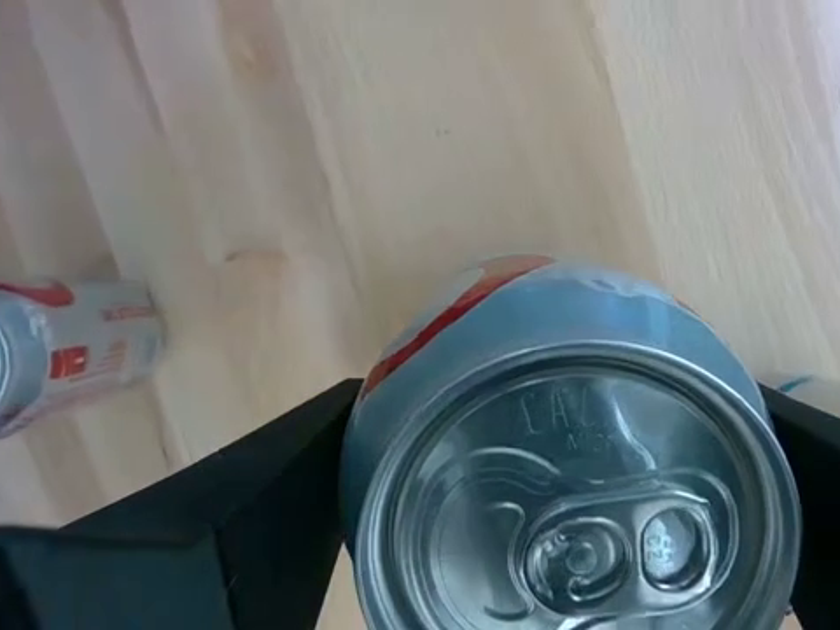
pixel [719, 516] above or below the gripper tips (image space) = below
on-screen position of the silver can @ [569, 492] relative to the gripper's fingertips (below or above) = below
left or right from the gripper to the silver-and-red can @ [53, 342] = left
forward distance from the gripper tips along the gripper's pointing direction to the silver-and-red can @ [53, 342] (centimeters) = 10.2
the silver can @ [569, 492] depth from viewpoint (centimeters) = 7.6
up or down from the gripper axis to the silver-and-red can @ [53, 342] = down
